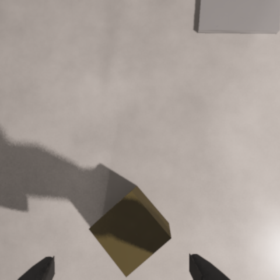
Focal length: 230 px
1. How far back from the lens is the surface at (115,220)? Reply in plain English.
Somewhere near 0.186 m.
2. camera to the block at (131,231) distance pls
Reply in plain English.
Its depth is about 0.184 m.
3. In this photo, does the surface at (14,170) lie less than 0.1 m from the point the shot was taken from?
No
